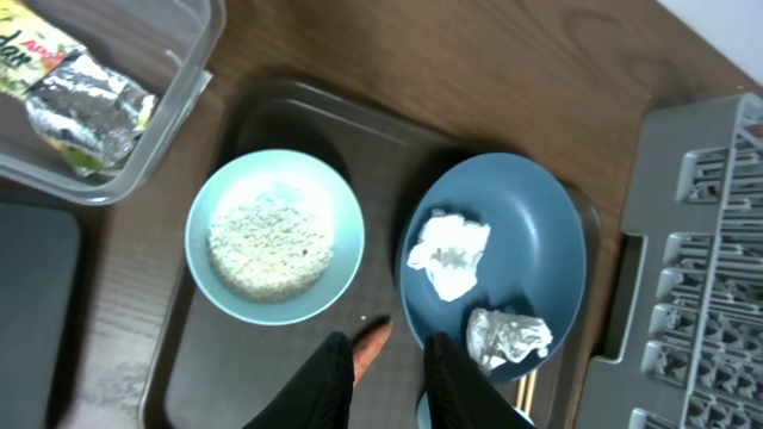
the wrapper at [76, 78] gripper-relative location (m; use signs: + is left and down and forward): [0.199, -0.043, 0.191]
